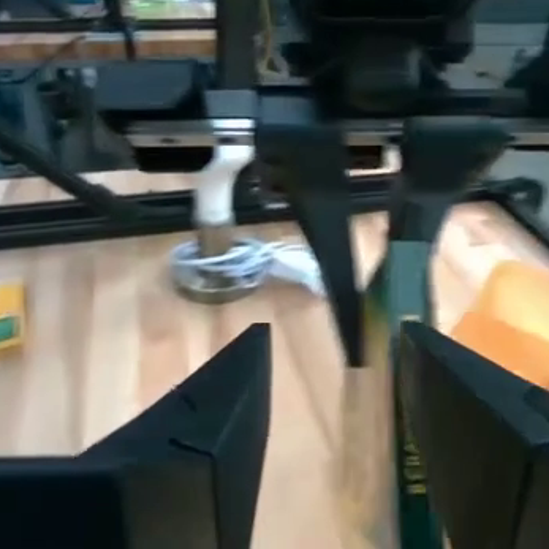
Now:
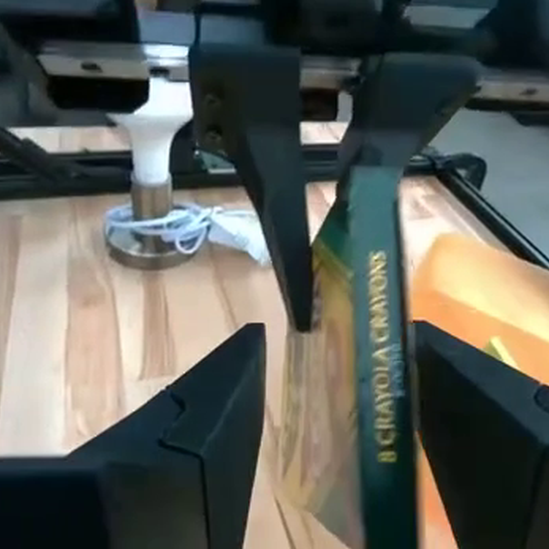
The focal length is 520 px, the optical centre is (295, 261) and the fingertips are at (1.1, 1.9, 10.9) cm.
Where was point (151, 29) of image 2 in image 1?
[217, 106]
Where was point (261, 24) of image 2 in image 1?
[312, 100]
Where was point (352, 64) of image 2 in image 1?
[395, 125]
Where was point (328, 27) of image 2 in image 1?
[370, 101]
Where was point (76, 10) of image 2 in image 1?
[160, 106]
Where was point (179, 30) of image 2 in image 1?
[240, 105]
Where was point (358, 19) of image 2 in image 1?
[396, 93]
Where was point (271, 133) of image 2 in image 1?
[322, 194]
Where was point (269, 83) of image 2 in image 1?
[320, 155]
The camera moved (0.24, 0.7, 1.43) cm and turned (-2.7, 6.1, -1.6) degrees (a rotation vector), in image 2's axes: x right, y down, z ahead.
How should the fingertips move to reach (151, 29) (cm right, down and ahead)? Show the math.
Match in image 1: (217, 106)
Lens distortion: small
Corrected for the turn = (217, 106) rotated by (2.7, -6.1, 1.6) degrees = (162, 72)
Shift in y = 72 - 29 = 43 px
Pixels from centre = 72 - 261 = -189 px
Depth = (focal length * move down - pixels from centre * move ahead) / shift = (520 * 0.7 - (-189) * 1.43) / 43 = (364 - (-270.27)) / 43 = 634.27 / 43 = 14.8 cm
Right of the camera = (x - centre x) * depth / focal length = (151 - 295) * 14.8 / 520 = -4.1 cm
Down from the camera = (y - centre y) * depth / focal length = (29 - 261) * 14.8 / 520 = -6.6 cm
Offset = (right, down, depth) - fingertips = (-4.1, -6.6, 14.8) - (1.1, 1.9, 10.9) = (-5.2, -8.5, 3.9) cm
Would the fingertips close on that exact spot? no
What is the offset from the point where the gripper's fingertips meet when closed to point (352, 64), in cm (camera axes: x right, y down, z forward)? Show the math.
Match in image 1: (395, 125)
Lens distortion: small
Corrected for the turn = (395, 125) rotated by (2.7, -6.1, 1.6) degrees = (344, 103)
Shift in y = 103 - 64 = 39 px
Pixels from centre = 103 - 261 = -158 px
Depth = (focal length * move down - pixels from centre * move ahead) / shift = (520 * 0.7 - (-158) * 1.43) / 39 = (364 - (-225.94)) / 39 = 589.94 / 39 = 15.1 cm
Right of the camera = (x - centre x) * depth / focal length = (352 - 295) * 15.1 / 520 = 1.7 cm
Down from the camera = (y - centre y) * depth / focal length = (64 - 261) * 15.1 / 520 = -5.7 cm
Offset = (right, down, depth) - fingertips = (1.7, -5.7, 15.1) - (1.1, 1.9, 10.9) = (0.6, -7.6, 4.2) cm
Would the fingertips close on that exact spot? no
